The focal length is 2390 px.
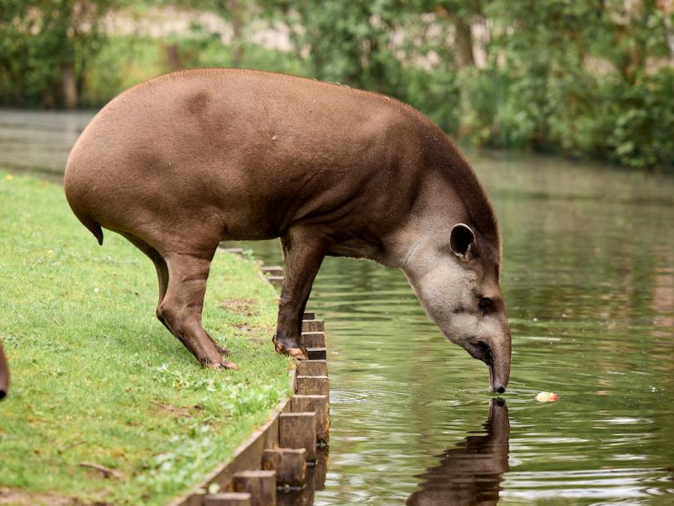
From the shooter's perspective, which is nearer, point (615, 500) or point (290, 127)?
point (615, 500)

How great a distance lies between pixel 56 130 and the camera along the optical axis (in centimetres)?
7298

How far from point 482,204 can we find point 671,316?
7.45 metres

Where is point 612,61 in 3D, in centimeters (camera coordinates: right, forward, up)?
(678, 5876, 472)

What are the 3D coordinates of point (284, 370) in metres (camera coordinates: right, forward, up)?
(-0.34, 15.74, -0.78)

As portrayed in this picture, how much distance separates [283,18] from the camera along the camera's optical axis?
76.7m

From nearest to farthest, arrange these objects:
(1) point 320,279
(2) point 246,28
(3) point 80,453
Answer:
(3) point 80,453 → (1) point 320,279 → (2) point 246,28

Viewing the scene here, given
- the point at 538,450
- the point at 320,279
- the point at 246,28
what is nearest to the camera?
the point at 538,450

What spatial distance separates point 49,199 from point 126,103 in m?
17.2

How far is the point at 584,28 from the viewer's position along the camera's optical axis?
61.1m

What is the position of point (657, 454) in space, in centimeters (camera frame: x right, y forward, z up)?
(195, 1453, -123)

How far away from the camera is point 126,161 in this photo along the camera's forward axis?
50.0 feet

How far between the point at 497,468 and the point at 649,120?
45.6 m

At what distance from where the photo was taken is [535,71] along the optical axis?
6376cm

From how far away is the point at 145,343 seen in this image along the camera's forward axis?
1658 cm

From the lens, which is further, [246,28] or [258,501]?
[246,28]

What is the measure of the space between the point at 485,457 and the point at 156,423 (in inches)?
95.8

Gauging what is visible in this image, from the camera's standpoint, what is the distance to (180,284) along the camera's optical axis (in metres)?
15.6

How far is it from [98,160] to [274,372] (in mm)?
1822

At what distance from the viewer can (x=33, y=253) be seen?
74.9ft

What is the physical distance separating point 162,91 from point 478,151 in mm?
52984

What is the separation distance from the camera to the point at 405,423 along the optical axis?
1566cm
